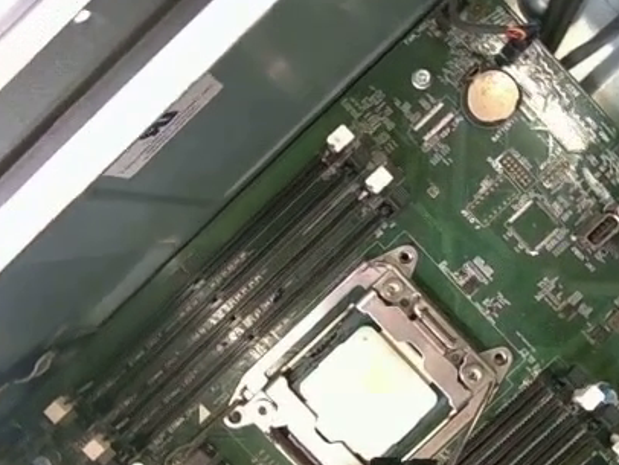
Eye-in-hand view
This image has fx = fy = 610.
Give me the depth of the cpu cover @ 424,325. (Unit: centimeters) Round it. Around 23 centimeters
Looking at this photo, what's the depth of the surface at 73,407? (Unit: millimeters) Around 237 millimeters
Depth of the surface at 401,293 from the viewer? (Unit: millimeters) Around 232 millimeters
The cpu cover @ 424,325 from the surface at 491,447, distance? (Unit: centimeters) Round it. Around 6 centimeters
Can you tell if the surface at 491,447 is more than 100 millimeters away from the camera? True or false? True
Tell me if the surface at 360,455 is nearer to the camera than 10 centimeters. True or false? False
